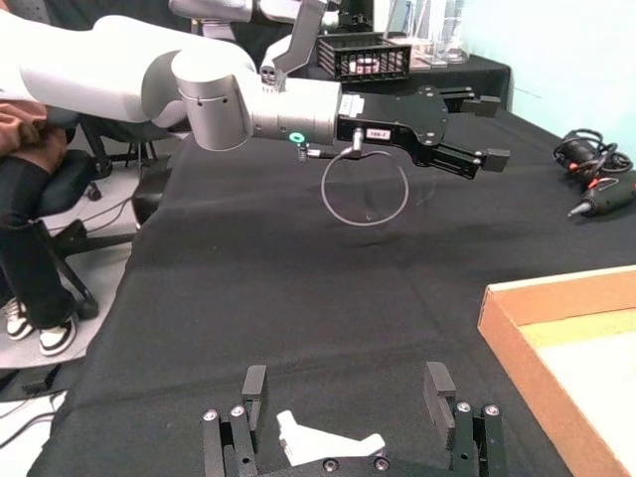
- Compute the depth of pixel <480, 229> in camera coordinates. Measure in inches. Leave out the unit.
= 15.9
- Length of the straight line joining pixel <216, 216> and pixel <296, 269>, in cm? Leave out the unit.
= 14.1
